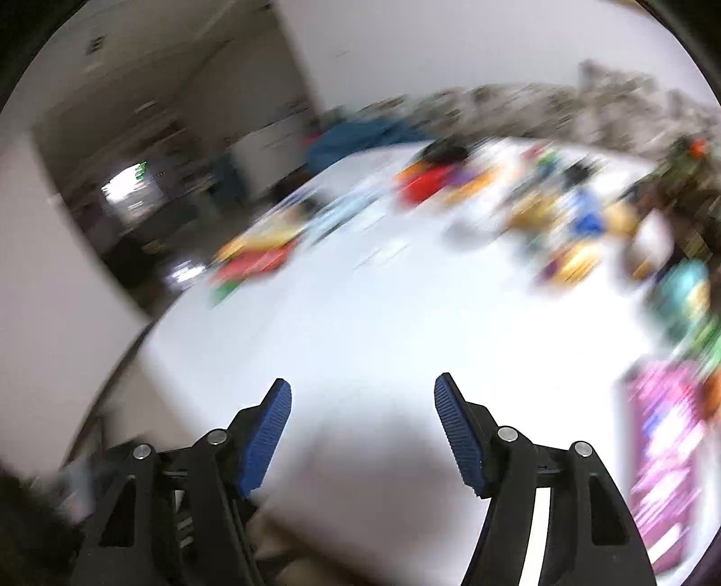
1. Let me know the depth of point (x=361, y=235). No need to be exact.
~0.4 meters
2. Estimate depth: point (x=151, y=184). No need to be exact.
~3.2 meters
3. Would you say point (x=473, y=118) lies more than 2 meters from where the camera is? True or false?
false
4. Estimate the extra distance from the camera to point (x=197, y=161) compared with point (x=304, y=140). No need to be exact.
~0.6 meters
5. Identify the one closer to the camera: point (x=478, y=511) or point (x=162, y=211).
point (x=478, y=511)
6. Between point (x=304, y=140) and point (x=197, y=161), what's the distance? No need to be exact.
~2.2 meters
